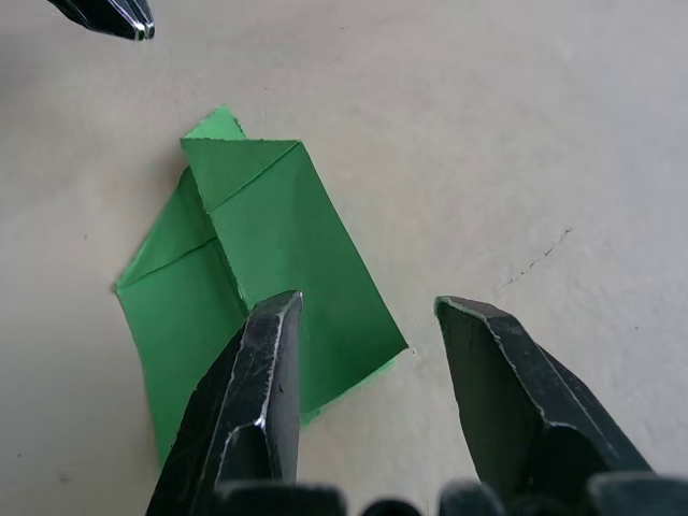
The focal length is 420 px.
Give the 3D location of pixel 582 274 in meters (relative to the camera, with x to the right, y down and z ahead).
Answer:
(0.076, 0.006, 0.134)

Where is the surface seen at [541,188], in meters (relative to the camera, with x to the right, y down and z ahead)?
(0.071, -0.024, 0.152)

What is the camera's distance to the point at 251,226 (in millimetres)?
143

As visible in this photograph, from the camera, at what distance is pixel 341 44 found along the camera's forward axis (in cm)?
20.6

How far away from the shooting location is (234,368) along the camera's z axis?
0.067 metres

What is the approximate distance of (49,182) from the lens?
0.180 meters

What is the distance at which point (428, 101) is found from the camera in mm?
181

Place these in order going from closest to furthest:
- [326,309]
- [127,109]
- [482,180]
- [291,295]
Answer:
1. [291,295]
2. [326,309]
3. [482,180]
4. [127,109]

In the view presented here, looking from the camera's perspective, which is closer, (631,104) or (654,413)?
(654,413)

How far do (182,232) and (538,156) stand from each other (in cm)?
13.8

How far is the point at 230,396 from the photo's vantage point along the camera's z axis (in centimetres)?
6.2

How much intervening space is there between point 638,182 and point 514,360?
11.7cm

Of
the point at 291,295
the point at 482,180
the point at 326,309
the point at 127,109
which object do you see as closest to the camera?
the point at 291,295

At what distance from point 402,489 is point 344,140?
0.130 metres

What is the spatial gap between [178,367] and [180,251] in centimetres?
4.4

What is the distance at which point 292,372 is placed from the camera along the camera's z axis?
78mm

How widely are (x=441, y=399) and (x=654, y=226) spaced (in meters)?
0.092

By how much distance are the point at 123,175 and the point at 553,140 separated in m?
0.175

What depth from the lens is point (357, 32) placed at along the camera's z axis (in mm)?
208

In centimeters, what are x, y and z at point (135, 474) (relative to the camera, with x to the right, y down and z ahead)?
(-5.9, 6.2, 11.7)

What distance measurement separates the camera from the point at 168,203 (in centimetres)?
16.7

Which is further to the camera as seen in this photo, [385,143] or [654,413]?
[385,143]

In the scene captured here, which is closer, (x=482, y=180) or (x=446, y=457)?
(x=446, y=457)
